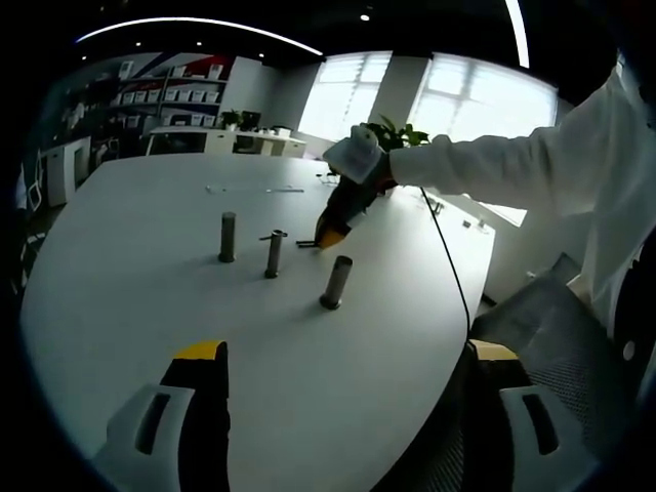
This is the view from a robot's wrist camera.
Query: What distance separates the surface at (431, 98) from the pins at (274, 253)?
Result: 2974 millimeters
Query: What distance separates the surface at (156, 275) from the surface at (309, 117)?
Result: 4462 millimeters
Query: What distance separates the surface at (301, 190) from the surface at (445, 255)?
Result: 467 millimeters
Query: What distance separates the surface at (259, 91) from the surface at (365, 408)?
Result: 6062 millimeters
